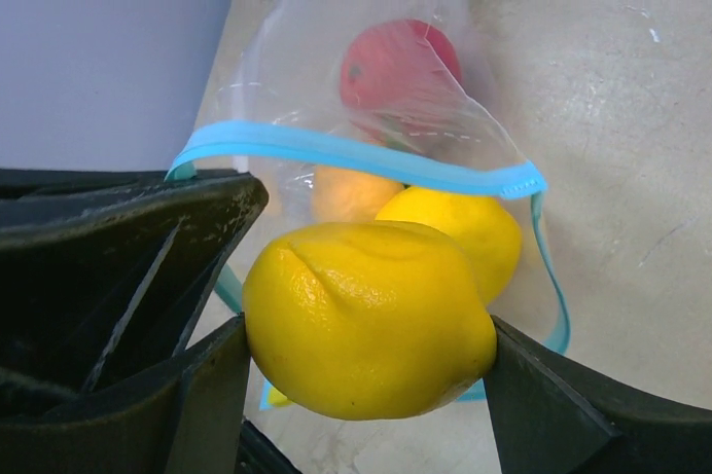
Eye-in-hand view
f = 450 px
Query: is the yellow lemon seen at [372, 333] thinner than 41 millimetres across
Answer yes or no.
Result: no
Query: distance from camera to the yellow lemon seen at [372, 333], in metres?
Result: 0.113 metres.
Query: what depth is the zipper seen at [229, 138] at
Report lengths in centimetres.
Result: About 12.0 centimetres from the camera.
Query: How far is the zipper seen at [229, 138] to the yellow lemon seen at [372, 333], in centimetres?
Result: Best guess: 6.5 centimetres.
